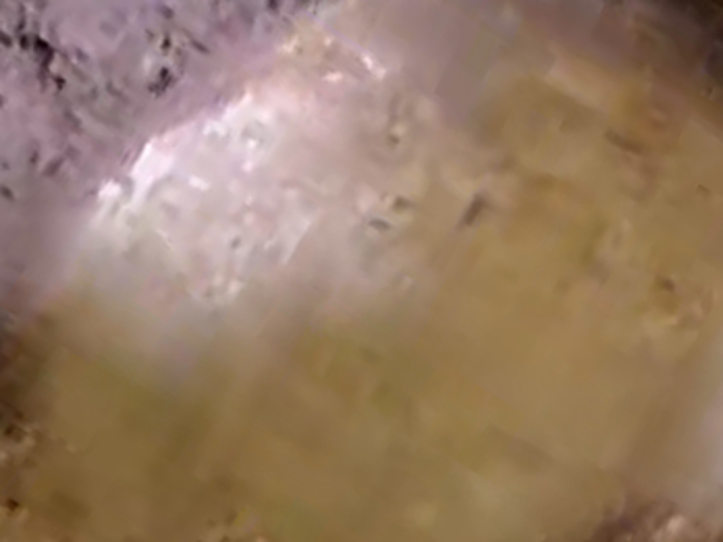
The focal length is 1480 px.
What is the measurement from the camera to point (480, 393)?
1.302ft

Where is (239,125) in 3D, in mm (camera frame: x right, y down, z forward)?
(-36, -43, 457)

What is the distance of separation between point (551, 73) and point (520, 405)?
94 millimetres

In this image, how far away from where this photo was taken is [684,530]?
441 millimetres

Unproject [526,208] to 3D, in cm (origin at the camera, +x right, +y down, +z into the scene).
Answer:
(4.5, -1.7, 40.4)

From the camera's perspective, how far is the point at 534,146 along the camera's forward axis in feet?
1.339

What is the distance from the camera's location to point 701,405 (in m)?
0.408

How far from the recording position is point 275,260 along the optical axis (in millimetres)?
432

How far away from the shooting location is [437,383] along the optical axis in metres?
0.402

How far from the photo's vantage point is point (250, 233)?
17.34 inches

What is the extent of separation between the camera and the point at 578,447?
0.393 m

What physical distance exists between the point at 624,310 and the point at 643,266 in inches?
0.51

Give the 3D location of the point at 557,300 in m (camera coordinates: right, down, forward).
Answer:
(0.053, 0.008, 0.395)

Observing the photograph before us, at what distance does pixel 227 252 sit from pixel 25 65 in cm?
12.8

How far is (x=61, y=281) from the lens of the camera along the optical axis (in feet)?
1.658

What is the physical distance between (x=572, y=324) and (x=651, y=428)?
0.038 metres

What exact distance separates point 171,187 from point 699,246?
6.60 inches
